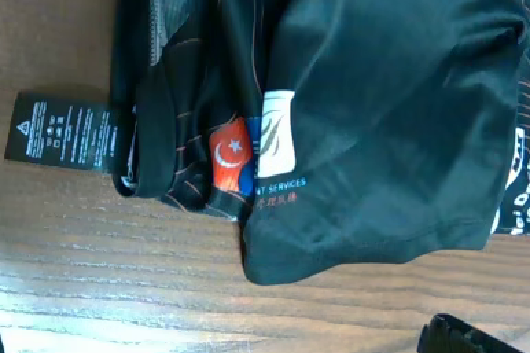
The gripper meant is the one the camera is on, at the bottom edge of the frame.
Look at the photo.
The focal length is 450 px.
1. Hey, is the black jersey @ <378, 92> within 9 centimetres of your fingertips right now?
No.
